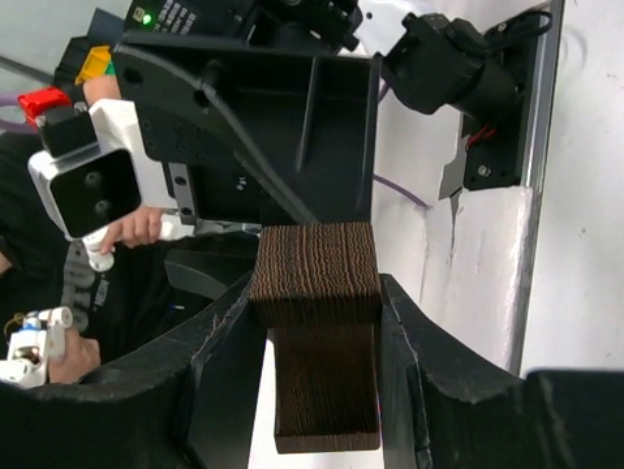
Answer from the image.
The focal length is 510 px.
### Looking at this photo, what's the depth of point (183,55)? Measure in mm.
The depth of point (183,55) is 192 millimetres.

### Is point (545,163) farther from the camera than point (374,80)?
yes

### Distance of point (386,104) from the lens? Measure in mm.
Point (386,104) sits 751 millimetres from the camera.

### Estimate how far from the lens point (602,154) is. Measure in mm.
In camera coordinates, point (602,154) has a depth of 424 millimetres.

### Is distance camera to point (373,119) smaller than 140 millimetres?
no

